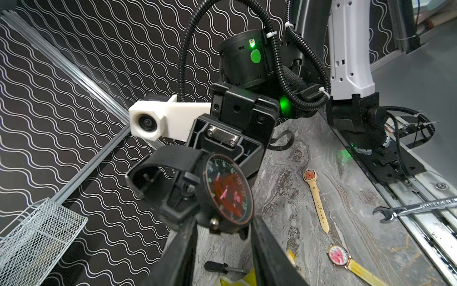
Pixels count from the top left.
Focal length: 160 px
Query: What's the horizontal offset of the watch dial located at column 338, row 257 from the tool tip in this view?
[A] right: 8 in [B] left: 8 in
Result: A
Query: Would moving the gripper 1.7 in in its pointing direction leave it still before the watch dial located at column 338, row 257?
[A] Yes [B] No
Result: A
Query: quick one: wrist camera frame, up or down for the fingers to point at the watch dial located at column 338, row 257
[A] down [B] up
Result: A
